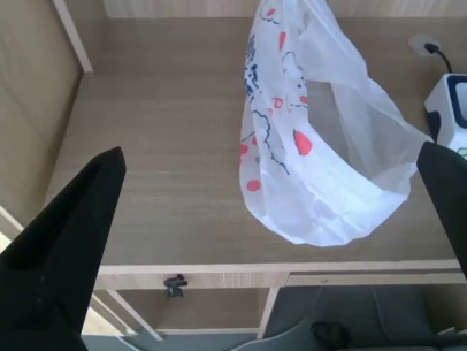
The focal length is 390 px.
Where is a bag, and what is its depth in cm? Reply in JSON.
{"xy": [315, 147], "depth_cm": 39.4}
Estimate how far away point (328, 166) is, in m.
0.394
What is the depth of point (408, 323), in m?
1.106
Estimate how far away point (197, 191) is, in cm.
51.3
